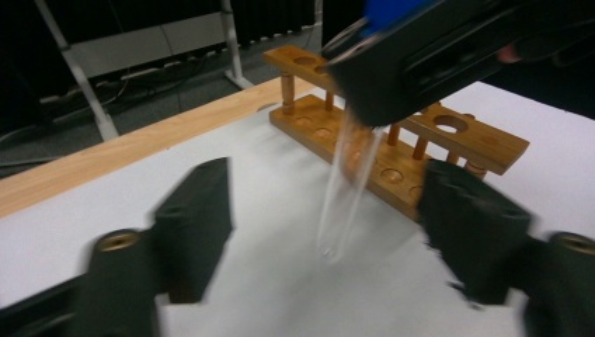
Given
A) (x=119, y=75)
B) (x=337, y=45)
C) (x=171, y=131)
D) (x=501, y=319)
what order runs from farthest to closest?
(x=119, y=75) → (x=171, y=131) → (x=501, y=319) → (x=337, y=45)

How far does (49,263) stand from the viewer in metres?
0.234

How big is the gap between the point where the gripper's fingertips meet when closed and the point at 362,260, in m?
0.139

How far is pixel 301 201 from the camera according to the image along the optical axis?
273 mm

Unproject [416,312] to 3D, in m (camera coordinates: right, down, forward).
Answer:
(0.077, 0.094, 0.198)

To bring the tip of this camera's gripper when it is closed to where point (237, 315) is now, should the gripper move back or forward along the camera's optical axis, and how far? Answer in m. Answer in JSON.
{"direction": "forward", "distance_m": 0.089}

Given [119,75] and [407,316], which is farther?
[119,75]

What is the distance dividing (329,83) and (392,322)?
0.611 ft

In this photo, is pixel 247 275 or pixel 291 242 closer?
pixel 247 275

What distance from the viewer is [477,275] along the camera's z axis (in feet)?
0.231

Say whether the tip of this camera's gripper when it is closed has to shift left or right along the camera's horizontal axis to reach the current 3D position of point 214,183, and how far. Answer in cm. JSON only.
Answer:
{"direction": "left", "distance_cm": 3.3}

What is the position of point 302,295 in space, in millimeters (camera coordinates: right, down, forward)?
(3, 87, 209)

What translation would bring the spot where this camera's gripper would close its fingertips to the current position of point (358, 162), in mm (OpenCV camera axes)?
(10, -4, -10)

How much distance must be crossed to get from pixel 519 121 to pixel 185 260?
41.0 centimetres

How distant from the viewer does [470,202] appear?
71 millimetres

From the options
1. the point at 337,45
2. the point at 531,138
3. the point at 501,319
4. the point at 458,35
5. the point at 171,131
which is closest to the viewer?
the point at 458,35

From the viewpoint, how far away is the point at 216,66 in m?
2.031

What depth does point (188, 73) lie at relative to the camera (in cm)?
195.3

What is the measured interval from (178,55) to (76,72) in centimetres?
80.4

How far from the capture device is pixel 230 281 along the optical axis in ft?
0.716

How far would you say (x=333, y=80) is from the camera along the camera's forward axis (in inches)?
3.36

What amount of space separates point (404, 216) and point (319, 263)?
86mm

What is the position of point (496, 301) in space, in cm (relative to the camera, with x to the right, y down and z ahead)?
(4.7, 3.1, 7.2)

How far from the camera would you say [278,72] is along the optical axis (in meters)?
1.947

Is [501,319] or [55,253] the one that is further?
[55,253]

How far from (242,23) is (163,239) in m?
2.389

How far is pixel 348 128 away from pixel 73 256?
25.2 cm
